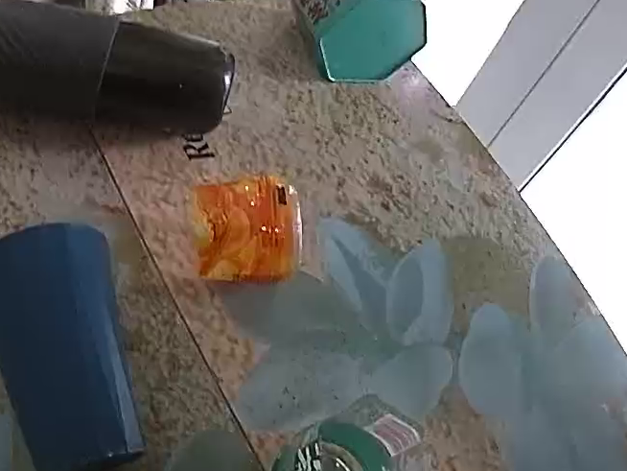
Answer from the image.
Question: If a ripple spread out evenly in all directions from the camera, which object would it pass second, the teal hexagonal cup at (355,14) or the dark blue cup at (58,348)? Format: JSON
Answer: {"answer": "the teal hexagonal cup"}

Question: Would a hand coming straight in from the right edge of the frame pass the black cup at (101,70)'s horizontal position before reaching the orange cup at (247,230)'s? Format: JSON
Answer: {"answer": "no"}

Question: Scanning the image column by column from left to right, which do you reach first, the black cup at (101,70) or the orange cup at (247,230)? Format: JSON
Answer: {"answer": "the black cup"}

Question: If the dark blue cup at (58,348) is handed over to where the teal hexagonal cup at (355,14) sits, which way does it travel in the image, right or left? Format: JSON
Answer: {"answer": "right"}

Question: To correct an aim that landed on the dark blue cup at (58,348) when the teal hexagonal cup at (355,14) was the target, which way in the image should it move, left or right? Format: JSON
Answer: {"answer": "right"}

